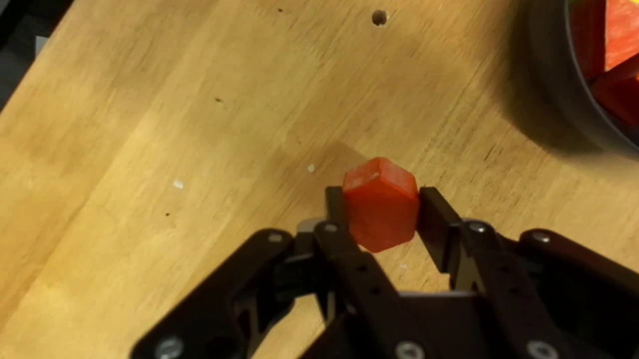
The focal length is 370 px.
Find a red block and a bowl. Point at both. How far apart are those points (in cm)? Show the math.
Red block: at (381, 220), depth ≈ 16.9 cm
Bowl: at (555, 85), depth ≈ 19.5 cm
Difference in the image plane ≈ 11.9 cm
Depth difference = 19.5 - 16.9 = 2.6 cm
Total distance = sqrt(difference in the image plane^2 + depth difference^2) = sqrt(11.9^2 + 2.6^2) = 12.2 cm
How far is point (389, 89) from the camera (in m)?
0.232
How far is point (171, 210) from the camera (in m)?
0.226
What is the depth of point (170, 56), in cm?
21.9
